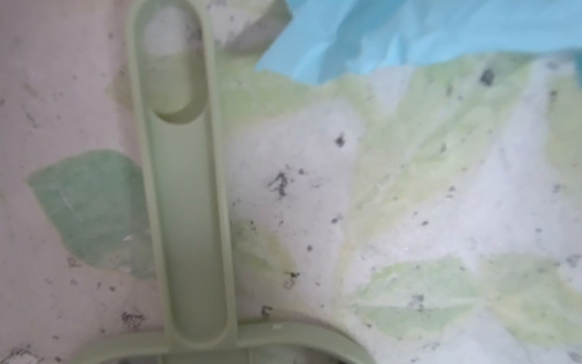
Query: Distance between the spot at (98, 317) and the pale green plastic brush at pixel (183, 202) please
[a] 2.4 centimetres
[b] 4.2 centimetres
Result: [b]
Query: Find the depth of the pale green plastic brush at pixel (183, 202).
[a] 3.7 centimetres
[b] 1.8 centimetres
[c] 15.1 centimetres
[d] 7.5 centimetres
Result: [d]
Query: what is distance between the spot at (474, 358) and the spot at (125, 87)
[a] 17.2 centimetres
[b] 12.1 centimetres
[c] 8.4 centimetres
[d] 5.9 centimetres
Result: [b]
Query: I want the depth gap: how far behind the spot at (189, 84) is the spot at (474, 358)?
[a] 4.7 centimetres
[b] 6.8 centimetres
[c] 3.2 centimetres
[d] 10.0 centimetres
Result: [c]
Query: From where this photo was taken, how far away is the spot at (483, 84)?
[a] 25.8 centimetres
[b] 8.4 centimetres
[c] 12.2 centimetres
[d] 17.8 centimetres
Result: [b]
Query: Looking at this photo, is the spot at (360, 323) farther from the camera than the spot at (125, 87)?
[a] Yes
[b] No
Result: [a]
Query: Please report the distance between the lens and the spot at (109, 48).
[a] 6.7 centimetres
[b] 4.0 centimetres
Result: [a]
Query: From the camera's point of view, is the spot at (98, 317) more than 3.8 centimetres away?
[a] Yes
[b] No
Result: [a]
